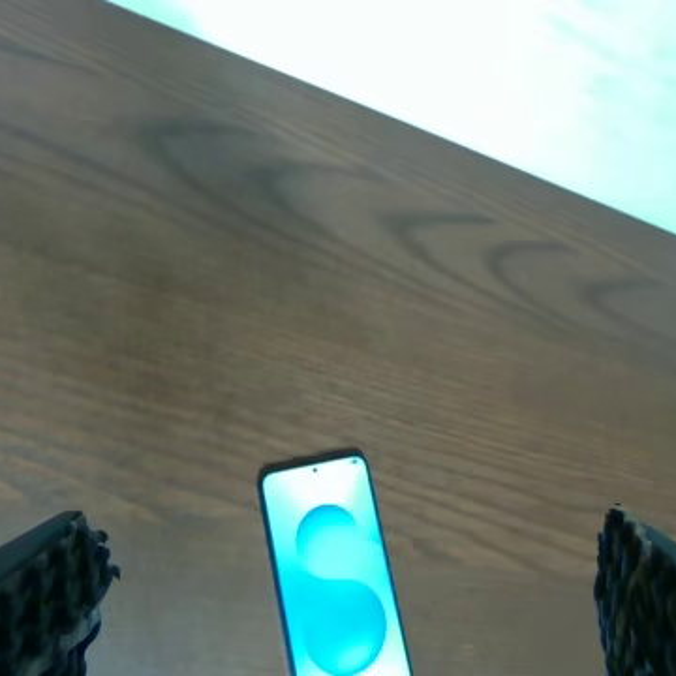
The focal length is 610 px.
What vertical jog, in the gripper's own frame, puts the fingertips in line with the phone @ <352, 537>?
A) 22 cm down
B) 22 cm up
A
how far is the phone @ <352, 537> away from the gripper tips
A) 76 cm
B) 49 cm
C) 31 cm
C
